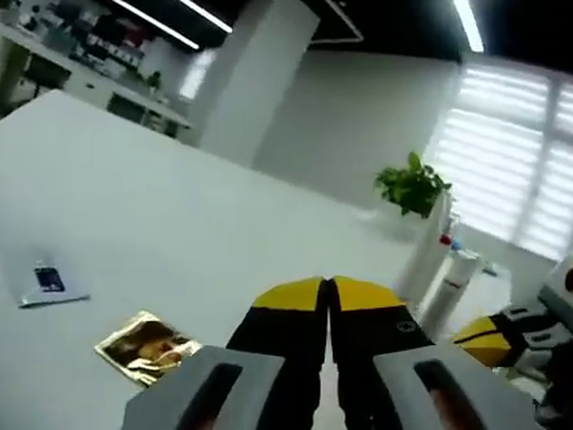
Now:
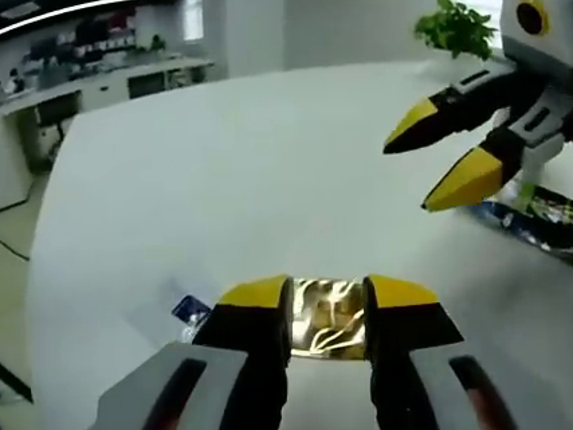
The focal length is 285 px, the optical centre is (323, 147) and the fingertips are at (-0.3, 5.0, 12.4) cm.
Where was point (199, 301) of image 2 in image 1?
[59, 277]
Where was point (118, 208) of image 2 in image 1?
[45, 179]
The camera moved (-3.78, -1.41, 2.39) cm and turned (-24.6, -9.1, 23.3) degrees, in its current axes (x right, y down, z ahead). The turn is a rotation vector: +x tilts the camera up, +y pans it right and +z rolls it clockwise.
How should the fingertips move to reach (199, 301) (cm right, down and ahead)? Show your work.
In image 1: (59, 277)
Lens distortion: too large to triangulate
Depth by eye: about 16.1 cm
Right of the camera: about -8.5 cm
Down from the camera: about 10.5 cm
From the fingertips = (right, down, depth) - fingertips = (-8.5, 10.5, 16.1) - (-0.3, 5.0, 12.4) = (-8.2, 5.5, 3.7) cm
Between the fingers? no
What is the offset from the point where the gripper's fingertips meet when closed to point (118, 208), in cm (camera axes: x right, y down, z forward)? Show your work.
In image 1: (45, 179)
Lens distortion: too large to triangulate
Depth by eye: about 25.2 cm
Right of the camera: about -22.8 cm
Down from the camera: about 6.8 cm
From the fingertips = (right, down, depth) - fingertips = (-22.8, 6.8, 25.2) - (-0.3, 5.0, 12.4) = (-22.5, 1.8, 12.8) cm
Between the fingers? no
